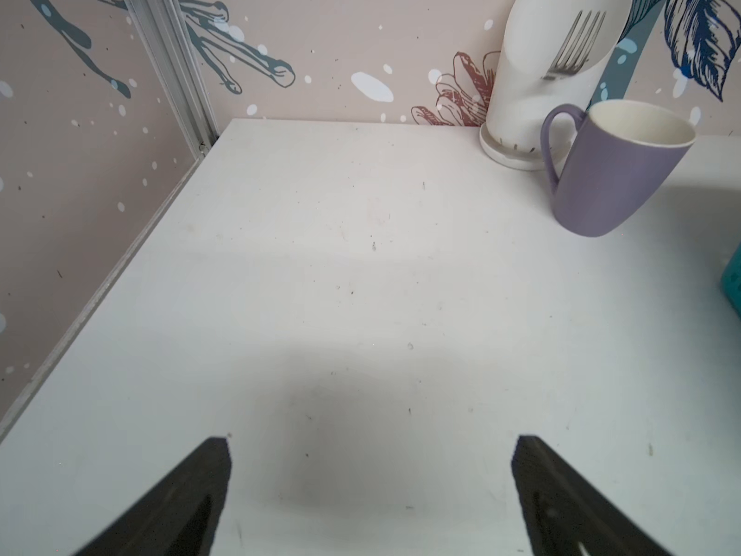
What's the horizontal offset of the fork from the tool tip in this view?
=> Right 173 millimetres
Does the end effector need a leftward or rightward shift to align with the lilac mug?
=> Right
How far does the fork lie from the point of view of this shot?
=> Around 276 millimetres
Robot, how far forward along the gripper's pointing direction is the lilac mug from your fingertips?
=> Around 213 millimetres
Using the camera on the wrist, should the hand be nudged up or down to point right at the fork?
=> Up
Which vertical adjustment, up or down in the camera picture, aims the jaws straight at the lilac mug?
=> Up
